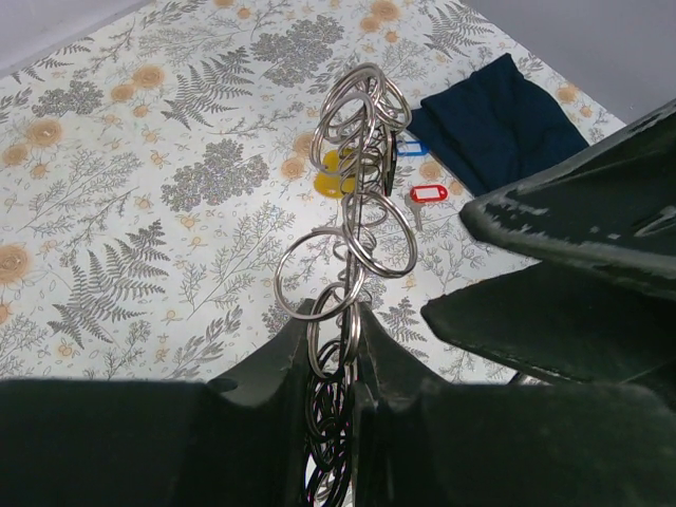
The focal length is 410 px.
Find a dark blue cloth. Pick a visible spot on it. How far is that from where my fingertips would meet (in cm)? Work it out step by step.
Where the fingertips would meet: at (330, 310), depth ≈ 14.9 cm
Dark blue cloth: at (496, 129), depth ≈ 53.2 cm
Forward = object depth - fingertip depth = 53.2 - 14.9 = 38.3 cm
Right of the fingertips ≈ 20.7 cm
Down from the fingertips ≈ -18.8 cm
Total distance = √(forward² + right² + down²) = √(38.3² + 20.7² + (-18.8)²) = 47.4 cm
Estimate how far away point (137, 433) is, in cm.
3.1
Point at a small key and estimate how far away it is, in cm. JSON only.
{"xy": [414, 206], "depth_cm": 50.9}
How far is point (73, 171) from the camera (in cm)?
48.4
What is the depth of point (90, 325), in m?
0.424
